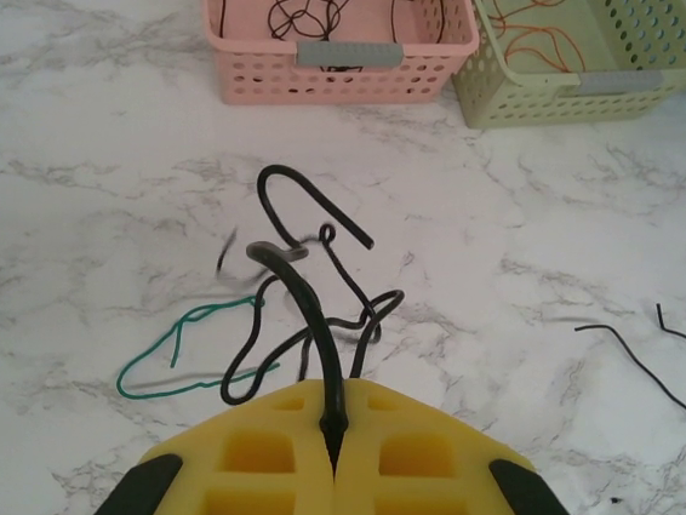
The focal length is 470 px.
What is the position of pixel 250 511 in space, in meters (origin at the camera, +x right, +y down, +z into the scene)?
(-0.012, 0.034, 0.061)

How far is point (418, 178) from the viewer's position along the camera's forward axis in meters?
0.415

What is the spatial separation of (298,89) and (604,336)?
0.327 metres

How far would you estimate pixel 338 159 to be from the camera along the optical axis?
0.407 metres

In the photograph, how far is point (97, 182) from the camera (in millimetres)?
361

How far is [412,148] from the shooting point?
0.425 metres

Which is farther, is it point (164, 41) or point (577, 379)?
point (164, 41)

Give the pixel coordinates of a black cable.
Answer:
(310,322)

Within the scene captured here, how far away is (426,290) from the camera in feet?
1.251

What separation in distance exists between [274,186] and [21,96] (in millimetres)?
217

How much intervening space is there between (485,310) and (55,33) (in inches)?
17.08

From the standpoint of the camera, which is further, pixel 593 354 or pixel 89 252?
pixel 593 354

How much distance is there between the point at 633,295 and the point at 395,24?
0.331 m

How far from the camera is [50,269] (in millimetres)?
333

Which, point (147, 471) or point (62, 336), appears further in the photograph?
point (62, 336)

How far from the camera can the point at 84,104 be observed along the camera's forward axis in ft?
1.251

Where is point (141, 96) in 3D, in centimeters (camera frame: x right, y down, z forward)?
(-17.0, -13.6, 39.3)

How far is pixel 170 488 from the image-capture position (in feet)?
0.190
